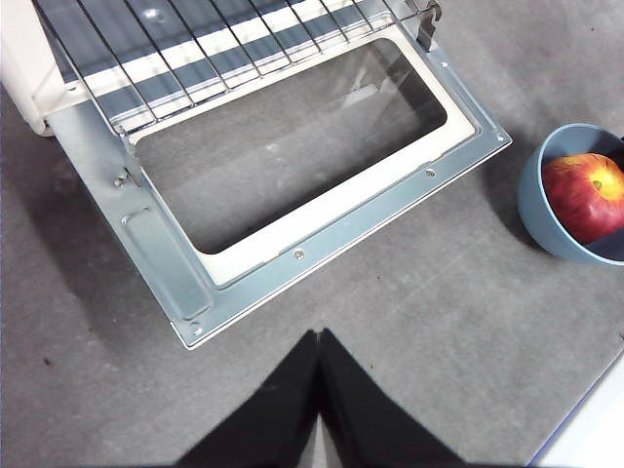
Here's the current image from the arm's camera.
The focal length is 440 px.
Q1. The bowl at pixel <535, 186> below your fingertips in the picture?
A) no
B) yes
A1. A) no

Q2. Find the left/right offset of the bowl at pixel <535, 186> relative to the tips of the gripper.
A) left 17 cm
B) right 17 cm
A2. B) right 17 cm

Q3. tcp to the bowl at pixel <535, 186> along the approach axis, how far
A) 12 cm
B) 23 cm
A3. B) 23 cm

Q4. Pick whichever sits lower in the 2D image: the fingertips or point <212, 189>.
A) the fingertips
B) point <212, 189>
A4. A) the fingertips

